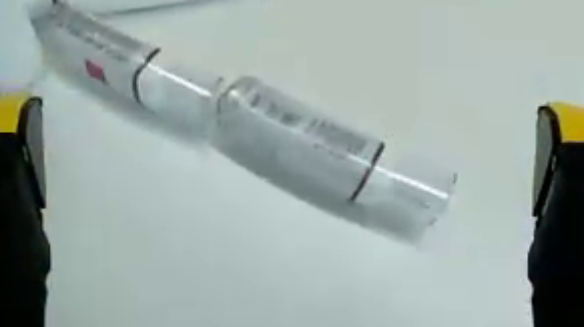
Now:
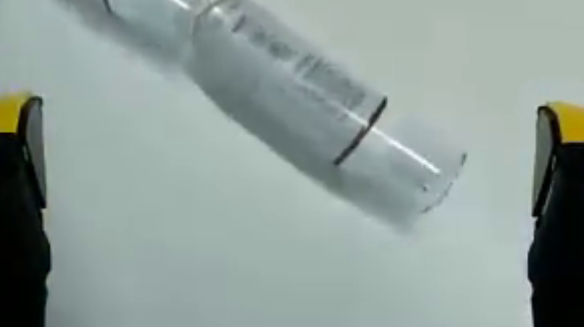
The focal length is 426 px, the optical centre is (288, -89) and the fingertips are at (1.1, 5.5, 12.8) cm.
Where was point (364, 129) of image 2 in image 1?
[368, 169]
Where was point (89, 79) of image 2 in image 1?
[124, 160]
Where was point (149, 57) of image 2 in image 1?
[179, 137]
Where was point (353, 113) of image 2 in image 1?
[358, 158]
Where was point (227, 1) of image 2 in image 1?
[241, 83]
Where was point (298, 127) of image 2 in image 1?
[315, 177]
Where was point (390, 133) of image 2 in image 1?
[391, 168]
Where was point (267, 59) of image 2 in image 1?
[282, 126]
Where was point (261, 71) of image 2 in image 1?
[279, 137]
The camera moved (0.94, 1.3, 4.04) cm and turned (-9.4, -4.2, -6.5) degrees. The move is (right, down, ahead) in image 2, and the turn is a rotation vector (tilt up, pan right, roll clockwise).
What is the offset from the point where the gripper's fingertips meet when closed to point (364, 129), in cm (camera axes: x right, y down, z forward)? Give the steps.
In image 1: (368, 169)
Lens distortion: too large to triangulate
Estimated depth ≈ 13.9 cm
Right of the camera ≈ 2.7 cm
Down from the camera ≈ 7.9 cm
Offset = (right, down, depth) - fingertips = (2.7, 7.9, 13.9) - (1.1, 5.5, 12.8) = (1.6, 2.4, 1.1) cm
Between the fingers? no
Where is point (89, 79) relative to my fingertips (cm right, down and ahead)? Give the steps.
In image 1: (124, 160)
Lens distortion: too large to triangulate
Estimated depth ≈ 16.4 cm
Right of the camera ≈ -8.9 cm
Down from the camera ≈ 7.5 cm
Offset = (right, down, depth) - fingertips = (-8.9, 7.5, 16.4) - (1.1, 5.5, 12.8) = (-10.0, 2.0, 3.6) cm
Between the fingers? no
